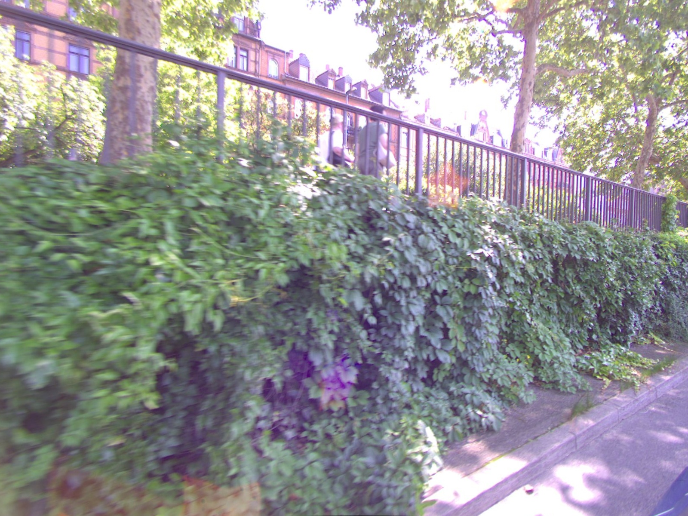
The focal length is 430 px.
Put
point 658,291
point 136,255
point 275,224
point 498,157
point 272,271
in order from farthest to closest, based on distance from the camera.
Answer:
point 658,291 → point 498,157 → point 275,224 → point 272,271 → point 136,255

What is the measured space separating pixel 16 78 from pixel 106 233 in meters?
0.83

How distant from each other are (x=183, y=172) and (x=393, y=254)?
149 cm

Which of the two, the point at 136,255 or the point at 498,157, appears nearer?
the point at 136,255

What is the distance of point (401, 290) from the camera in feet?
10.8

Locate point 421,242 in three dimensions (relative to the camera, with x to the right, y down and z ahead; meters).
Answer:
(0.59, -0.11, 3.24)

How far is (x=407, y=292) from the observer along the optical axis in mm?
3200

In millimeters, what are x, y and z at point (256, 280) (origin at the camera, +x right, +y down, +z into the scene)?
(-460, 115, 2274)

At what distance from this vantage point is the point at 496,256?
3748 mm

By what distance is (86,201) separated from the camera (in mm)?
2224

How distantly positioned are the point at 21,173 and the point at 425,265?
2528mm

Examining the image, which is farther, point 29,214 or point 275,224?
point 275,224

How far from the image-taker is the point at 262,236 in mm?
2442

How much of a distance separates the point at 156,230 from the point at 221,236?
355 millimetres

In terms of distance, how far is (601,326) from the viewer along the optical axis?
5911mm

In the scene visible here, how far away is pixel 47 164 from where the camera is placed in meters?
2.30

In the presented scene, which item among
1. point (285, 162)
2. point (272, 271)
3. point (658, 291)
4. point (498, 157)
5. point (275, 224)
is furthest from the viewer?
point (658, 291)

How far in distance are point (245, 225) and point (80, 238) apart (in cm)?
81

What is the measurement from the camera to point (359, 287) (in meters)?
2.98

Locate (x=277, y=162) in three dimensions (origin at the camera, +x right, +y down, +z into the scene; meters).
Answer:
(-0.47, -0.66, 3.06)

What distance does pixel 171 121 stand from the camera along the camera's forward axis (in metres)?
2.68

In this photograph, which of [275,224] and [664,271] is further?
[664,271]

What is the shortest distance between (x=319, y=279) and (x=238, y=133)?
1115mm
